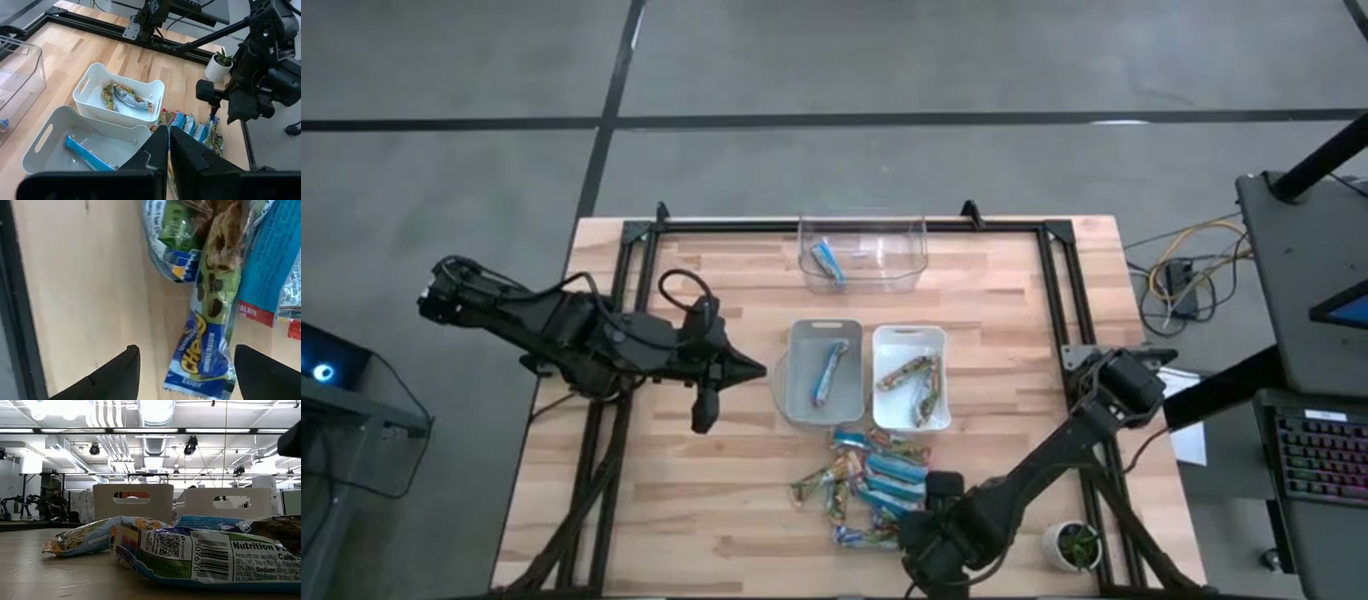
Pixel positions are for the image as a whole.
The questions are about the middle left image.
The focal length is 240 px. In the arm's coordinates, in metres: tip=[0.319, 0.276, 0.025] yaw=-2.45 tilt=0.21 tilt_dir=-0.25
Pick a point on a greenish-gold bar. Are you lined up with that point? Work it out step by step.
Greenish-gold bar: at (208, 345)
Spot straight below the gripper: (193, 353)
Offset right in the image ~ 0.006 m
Offset up in the image ~ 0.006 m
Image right, in the arm's axes = (cos(yaw), sin(yaw)) = (cos(-2.45), sin(-2.45)) = (-0.770, -0.638)
Image up, in the arm's axes = (-sin(yaw), cos(yaw)) = (0.638, -0.770)
Move = offset right * image right + offset up * image up = 0.006 * (-0.770, -0.638) + 0.006 * (0.638, -0.770) = (-0.001, -0.008) m
Target = tip + move = (0.319, 0.276) + (-0.001, -0.008) = (0.318, 0.268) m
Distance to move = sqrt((-0.001)**2 + (-0.008)**2) = 0.008 m
Lined up (within 0.02 m)? 0.008 < 0.02, so yes
